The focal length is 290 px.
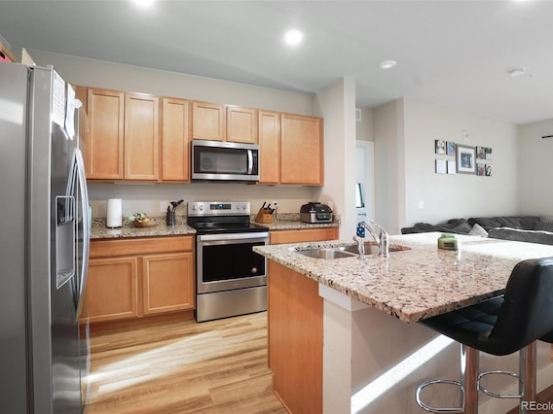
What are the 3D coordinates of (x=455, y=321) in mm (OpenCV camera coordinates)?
(677, 434, 1125)

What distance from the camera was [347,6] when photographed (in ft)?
7.11

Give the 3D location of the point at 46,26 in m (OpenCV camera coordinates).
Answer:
(-1.91, -1.50, 2.41)

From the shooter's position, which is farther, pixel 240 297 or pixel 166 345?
pixel 240 297

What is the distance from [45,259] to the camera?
1.03 metres

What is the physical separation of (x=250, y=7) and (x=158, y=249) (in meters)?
2.14

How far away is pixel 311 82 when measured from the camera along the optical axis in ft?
11.8

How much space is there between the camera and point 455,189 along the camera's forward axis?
15.5 ft

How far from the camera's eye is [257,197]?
12.4ft

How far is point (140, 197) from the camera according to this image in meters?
3.18

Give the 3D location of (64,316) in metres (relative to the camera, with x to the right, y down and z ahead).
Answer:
(-0.88, 0.46, 1.21)

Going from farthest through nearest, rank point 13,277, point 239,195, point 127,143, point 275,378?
point 239,195 → point 127,143 → point 275,378 → point 13,277

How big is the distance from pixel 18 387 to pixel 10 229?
56 centimetres

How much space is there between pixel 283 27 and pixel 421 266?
85.9 inches

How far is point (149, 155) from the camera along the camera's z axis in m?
2.94

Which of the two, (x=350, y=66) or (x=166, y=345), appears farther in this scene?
(x=350, y=66)

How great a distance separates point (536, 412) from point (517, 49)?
3026 mm

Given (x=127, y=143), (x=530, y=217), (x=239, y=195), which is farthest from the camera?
(x=530, y=217)

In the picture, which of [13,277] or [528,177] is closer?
[13,277]

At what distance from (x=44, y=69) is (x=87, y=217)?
71cm

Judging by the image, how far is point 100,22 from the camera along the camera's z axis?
2364mm

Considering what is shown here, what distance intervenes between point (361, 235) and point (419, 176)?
10.2ft

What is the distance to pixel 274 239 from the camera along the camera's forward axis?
3.12 m
